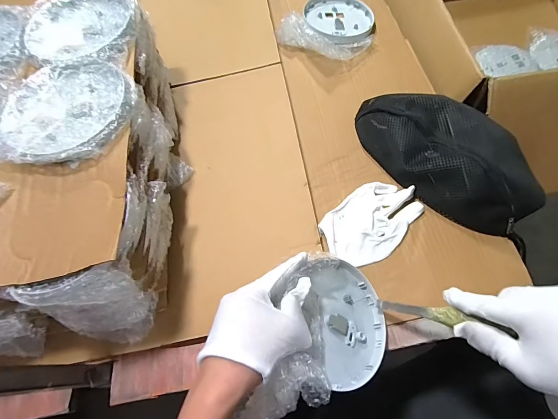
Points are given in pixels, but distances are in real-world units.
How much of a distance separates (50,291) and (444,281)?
0.427 meters

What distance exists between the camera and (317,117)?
52.2 centimetres

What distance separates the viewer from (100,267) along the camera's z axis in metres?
0.292

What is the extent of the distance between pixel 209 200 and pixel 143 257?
14.0cm

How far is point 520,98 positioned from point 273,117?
1.249 ft

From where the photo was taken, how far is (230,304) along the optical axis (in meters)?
0.294

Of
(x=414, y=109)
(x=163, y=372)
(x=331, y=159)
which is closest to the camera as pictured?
(x=163, y=372)

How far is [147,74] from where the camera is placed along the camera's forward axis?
1.440ft

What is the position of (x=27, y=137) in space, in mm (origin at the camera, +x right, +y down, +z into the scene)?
(-268, -77, 354)

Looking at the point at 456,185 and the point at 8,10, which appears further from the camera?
the point at 8,10

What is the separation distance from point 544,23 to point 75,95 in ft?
3.289

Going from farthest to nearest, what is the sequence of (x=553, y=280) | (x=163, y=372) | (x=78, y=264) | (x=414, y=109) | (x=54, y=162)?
(x=553, y=280)
(x=414, y=109)
(x=163, y=372)
(x=54, y=162)
(x=78, y=264)

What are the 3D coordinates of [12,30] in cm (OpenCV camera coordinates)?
(-34.5, -23.3, 43.1)

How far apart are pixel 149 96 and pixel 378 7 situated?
0.489 metres

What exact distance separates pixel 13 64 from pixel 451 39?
2.051 ft

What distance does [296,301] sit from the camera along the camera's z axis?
30.7cm

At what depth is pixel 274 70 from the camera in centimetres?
53.4

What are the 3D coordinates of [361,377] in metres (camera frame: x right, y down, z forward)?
(0.089, 0.181, 0.331)

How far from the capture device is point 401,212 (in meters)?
0.428

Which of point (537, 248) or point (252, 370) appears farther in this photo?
point (537, 248)

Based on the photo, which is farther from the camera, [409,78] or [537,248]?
[537,248]

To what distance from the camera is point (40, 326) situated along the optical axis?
1.295ft

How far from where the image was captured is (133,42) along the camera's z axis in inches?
16.33
